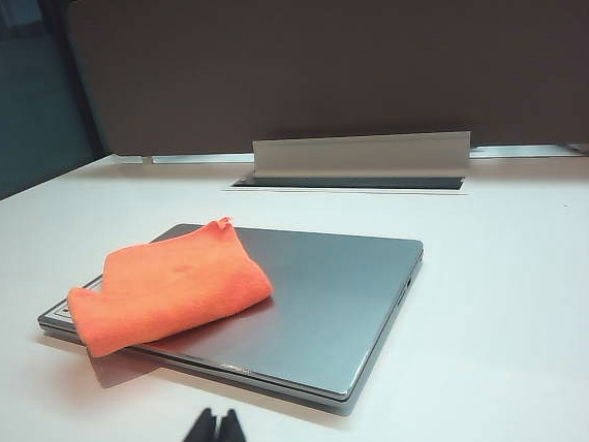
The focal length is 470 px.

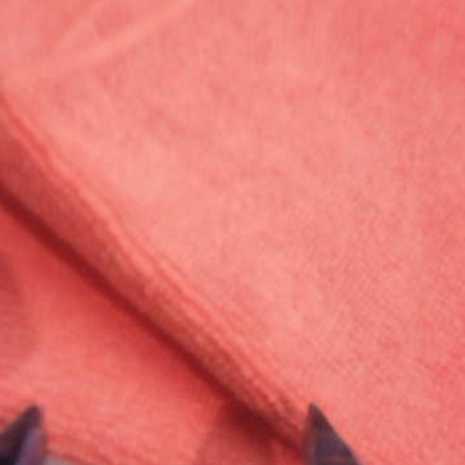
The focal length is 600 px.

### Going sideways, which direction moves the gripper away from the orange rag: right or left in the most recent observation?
left

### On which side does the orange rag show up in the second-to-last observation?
left

